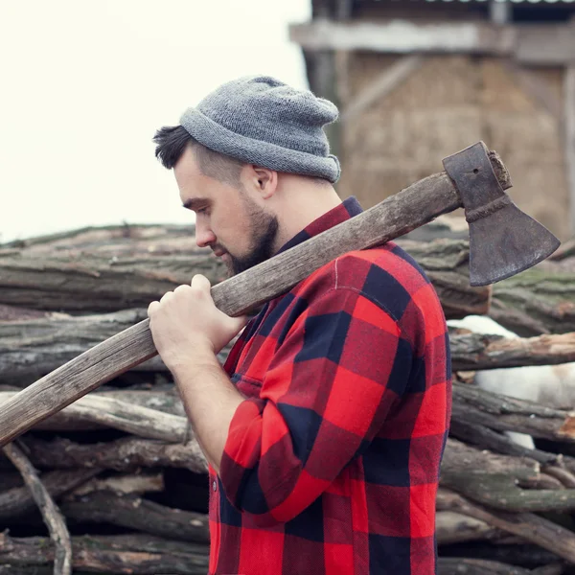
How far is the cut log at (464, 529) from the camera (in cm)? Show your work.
Edges: (435, 537), (501, 532)
True span: about 30.6 cm
Span in pixels = sqrt((501 - 435)^2 + (537 - 532)^2) = 66 px
Focal length: about 750 px
Distance from the camera = focal length * true span / span in pixels = 750 * 30.6 / 66 = 347.7 cm
